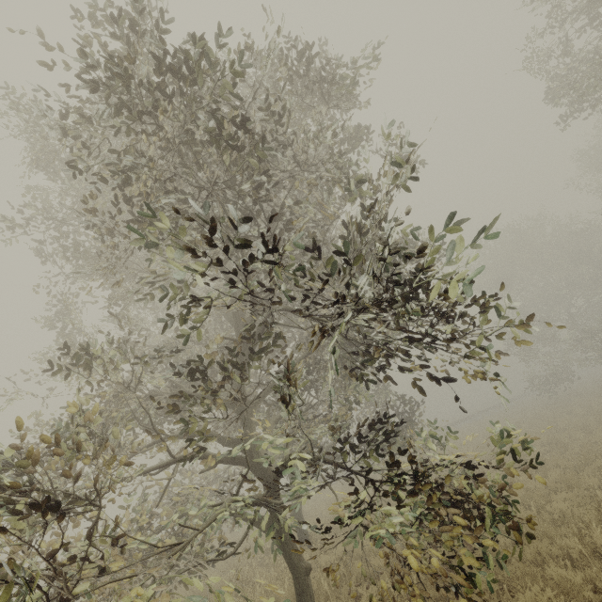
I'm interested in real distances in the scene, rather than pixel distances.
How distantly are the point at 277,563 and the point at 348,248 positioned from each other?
11212 mm

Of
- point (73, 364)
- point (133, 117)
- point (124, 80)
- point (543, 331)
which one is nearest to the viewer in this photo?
point (124, 80)

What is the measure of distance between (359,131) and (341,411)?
786cm

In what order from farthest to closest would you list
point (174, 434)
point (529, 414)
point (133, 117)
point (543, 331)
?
point (543, 331)
point (529, 414)
point (174, 434)
point (133, 117)

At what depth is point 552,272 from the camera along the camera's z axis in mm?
27406

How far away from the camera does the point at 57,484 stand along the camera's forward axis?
6.77 m

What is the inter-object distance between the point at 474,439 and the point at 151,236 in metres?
27.5

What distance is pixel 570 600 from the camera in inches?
203

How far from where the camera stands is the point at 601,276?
922 inches

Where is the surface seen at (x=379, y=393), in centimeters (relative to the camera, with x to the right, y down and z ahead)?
(401, 474, 1538)

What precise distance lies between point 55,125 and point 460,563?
1188cm

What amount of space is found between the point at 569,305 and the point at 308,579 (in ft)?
104

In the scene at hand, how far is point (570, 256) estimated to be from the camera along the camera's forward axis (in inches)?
1012

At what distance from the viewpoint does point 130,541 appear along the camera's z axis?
462 centimetres

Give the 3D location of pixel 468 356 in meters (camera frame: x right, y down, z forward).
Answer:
(2.15, 0.72, 3.85)

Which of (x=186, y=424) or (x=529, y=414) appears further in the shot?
(x=529, y=414)

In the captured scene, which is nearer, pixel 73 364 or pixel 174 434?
pixel 73 364

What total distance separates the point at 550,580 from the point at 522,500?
5.04 meters

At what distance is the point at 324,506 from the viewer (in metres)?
17.4

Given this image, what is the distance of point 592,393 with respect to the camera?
23.9m

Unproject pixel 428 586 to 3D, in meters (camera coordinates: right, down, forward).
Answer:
(2.83, 6.34, 6.69)

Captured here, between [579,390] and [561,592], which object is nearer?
[561,592]

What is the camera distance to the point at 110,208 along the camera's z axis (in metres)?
9.01
